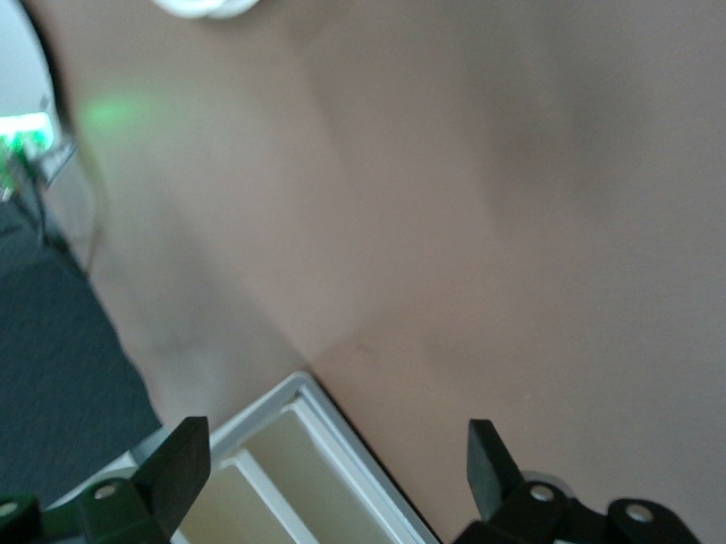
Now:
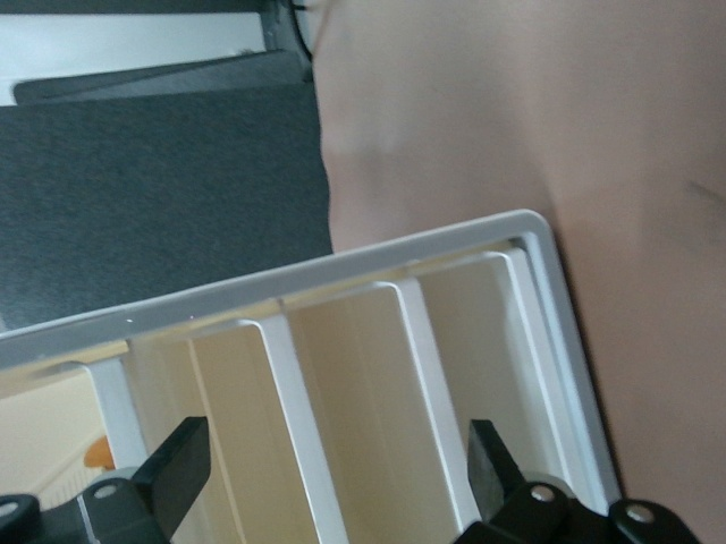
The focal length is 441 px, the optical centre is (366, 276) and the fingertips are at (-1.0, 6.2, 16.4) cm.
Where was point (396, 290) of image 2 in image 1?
[236, 462]
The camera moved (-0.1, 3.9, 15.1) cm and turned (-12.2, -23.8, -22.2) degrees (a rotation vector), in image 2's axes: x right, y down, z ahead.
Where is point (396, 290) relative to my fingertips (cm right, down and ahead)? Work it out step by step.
In image 1: (236, 462)
Lens distortion: small
Without the rotation = (236, 462) rotated by (12.2, 23.8, 22.2) degrees = (384, 331)
Disparity in y = 331 - 290 = 41 px
Pixels from centre = 331 - 276 = 55 px
Depth = (focal length · move down - pixels from centre · move ahead) / disparity = (441 · 3.9 - 55 · 15.1) / 41 = (1719.9 - 830.5) / 41 = 889.4 / 41 = 21.7 cm
Right of the camera = (x - centre x) · depth / focal length = (396 - 366) · 21.7 / 441 = 1.5 cm
Down from the camera = (y - centre y) · depth / focal length = (290 - 276) · 21.7 / 441 = 0.7 cm
Offset = (right, down, depth) - fingertips = (1.5, 0.7, 21.7) - (-1.0, 6.2, 16.4) = (2.5, -5.5, 5.3) cm
If I closed now, would that point be between the fingertips? no
